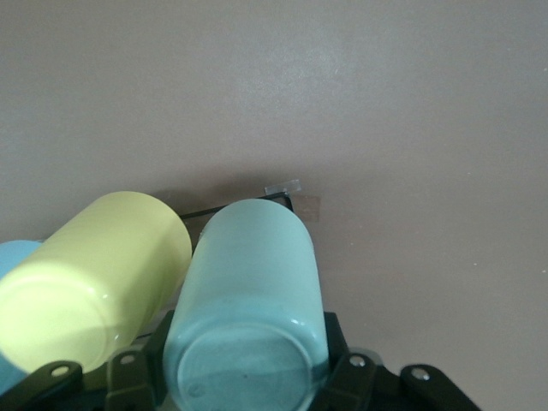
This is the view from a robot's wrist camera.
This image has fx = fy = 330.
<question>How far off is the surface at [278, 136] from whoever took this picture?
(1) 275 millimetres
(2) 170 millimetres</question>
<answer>1</answer>
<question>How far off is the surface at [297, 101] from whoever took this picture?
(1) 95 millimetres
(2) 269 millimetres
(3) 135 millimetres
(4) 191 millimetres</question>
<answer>2</answer>
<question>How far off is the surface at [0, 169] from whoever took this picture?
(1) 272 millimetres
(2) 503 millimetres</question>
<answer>1</answer>
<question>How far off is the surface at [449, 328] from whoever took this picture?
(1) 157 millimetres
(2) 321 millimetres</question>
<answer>2</answer>
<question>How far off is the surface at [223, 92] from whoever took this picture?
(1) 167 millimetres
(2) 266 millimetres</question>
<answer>2</answer>
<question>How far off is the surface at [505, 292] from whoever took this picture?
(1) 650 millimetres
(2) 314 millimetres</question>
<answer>2</answer>
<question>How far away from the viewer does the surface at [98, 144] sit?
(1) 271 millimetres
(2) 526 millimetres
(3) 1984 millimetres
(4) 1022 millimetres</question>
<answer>1</answer>
